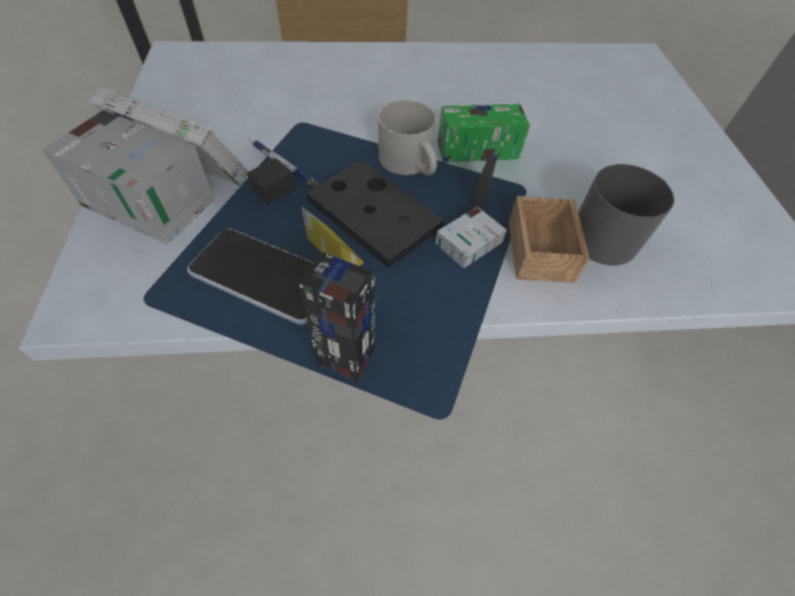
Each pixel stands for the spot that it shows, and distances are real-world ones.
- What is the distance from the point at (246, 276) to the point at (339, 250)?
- 11.0 cm
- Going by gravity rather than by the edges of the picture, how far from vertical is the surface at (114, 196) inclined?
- 0 deg
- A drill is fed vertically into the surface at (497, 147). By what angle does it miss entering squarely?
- 90 deg
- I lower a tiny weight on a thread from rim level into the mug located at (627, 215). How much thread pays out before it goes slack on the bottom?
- 7.6 cm
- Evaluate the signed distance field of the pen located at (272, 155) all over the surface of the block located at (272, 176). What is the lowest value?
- 1.2 cm
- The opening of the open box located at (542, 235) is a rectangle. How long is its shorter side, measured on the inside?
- 5.7 cm
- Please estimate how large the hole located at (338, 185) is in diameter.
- 2.1 cm
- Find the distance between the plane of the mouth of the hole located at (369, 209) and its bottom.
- 0.8 cm
